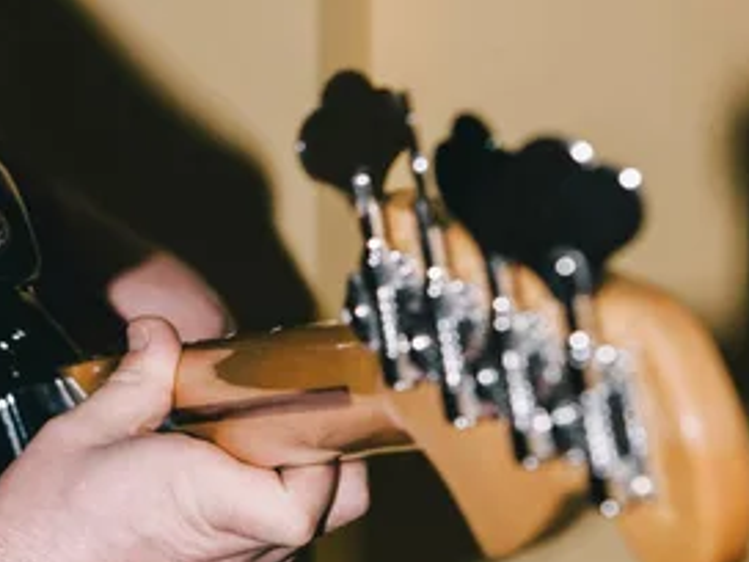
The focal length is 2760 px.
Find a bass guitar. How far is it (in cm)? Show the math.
Pixel: (441, 370)
Edge pixels: (12, 453), (689, 315)
Apparent size = √((689 − 12)² + (453 − 315)²) = 691 px
Physical size ≈ 31.0 cm
Depth = focal length × physical size ÷ apparent size = 2760 × 31.0 ÷ 691 = 123.8 cm
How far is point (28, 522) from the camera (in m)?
1.42
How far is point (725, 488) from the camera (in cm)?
117.9
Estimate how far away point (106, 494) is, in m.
1.39
